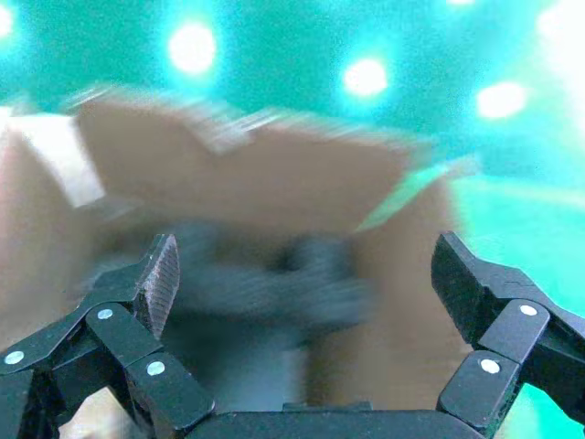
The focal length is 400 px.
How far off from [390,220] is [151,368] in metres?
0.28

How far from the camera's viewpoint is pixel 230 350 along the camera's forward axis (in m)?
0.38

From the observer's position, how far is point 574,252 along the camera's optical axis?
1.717 ft

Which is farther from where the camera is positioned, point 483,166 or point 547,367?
point 483,166

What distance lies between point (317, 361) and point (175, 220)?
7.61 inches

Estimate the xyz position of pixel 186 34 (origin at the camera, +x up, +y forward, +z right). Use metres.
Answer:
(0.221, 0.471, -0.127)

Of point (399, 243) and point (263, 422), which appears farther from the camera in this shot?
point (399, 243)

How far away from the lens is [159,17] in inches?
18.42

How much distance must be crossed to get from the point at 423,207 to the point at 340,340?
6.01 inches

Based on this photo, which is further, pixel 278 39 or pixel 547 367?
pixel 278 39

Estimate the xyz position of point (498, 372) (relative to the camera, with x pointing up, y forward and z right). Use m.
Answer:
(-0.031, 0.082, 0.042)

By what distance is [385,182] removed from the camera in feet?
1.05

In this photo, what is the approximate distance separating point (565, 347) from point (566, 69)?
68.3 centimetres

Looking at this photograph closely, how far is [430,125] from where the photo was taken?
0.52 m

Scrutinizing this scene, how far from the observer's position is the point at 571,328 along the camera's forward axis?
0.331 feet

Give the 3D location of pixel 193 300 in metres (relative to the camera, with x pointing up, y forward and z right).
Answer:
(-0.072, 0.350, -0.089)

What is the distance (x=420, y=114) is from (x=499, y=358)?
1.589 ft

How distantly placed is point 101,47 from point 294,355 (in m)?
0.40

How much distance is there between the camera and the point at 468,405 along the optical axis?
0.246 feet

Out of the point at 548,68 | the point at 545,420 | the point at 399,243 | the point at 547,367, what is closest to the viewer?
the point at 547,367

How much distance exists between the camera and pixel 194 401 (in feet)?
0.25

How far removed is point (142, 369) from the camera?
8.4cm

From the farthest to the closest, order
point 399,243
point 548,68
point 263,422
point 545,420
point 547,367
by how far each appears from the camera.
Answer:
point 548,68 → point 545,420 → point 399,243 → point 547,367 → point 263,422
